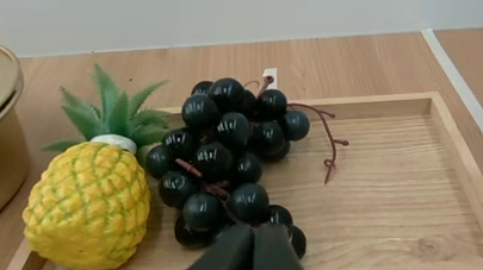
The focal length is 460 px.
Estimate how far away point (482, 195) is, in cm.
26.4
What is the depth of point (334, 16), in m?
0.471
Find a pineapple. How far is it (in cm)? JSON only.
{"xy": [87, 201], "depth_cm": 22.0}
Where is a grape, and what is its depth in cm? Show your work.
Location: (225, 156)
Edges: (199, 148), (227, 175)
Size in the image = √((227 − 199)² + (175 − 148)²) = 39 px
Actual size ≈ 2.1 cm
Distance from the camera = focal length × actual size ÷ size in the image = 460 × 2.1 ÷ 39 = 24.8 cm
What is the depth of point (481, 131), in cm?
34.6
